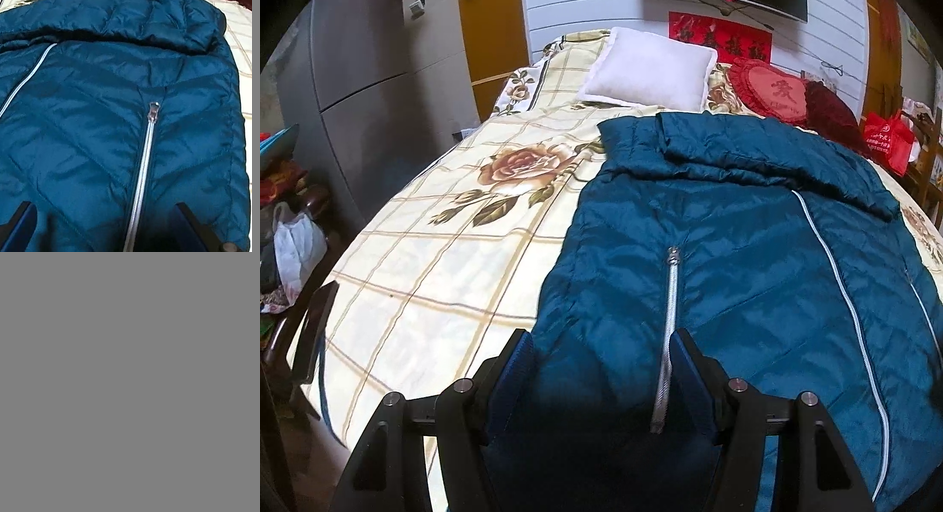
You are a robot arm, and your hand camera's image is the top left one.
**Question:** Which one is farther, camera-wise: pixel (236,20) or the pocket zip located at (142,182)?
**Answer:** Pixel (236,20).

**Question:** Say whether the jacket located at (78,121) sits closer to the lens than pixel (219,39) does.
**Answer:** Yes.

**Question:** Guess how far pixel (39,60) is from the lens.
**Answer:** 28.4 centimetres.

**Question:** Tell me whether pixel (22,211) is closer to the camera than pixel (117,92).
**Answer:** Yes.

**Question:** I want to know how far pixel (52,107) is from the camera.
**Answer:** 20.2 centimetres.

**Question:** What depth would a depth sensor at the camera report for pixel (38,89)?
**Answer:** 23.1 centimetres.

